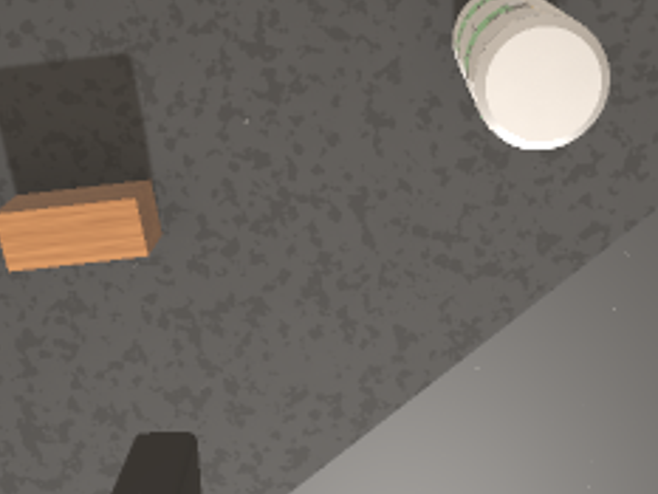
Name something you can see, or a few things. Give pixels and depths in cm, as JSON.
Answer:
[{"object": "block", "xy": [77, 227], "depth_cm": 50.8}, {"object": "can", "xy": [529, 69], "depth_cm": 36.8}]

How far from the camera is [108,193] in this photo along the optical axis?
0.517 metres

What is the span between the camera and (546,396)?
1.507 m

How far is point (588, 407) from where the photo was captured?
1510 millimetres

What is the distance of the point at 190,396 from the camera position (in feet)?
1.894

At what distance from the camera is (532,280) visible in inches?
21.26
